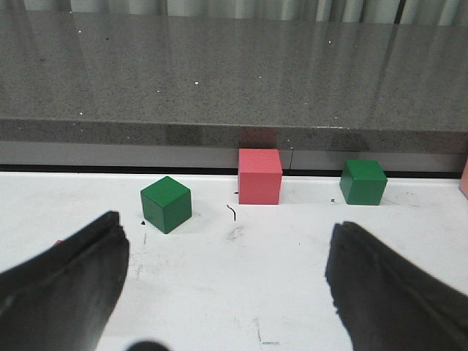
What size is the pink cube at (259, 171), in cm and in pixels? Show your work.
True size: about 8.1 cm
Edge pixels: (259, 203), (260, 149)
Size in pixels = sqrt((260 - 259)^2 + (203 - 149)^2) = 54 px
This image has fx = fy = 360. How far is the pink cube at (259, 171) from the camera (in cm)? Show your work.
Depth = focal length * true size / size in pixels = 360 * 8.1 / 54 = 54.0 cm
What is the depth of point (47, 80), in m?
0.64
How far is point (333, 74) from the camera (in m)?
0.71
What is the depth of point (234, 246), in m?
0.47
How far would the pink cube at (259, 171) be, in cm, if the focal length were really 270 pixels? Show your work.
Depth = focal length * true size / size in pixels = 270 * 8.1 / 54 = 40.5 cm
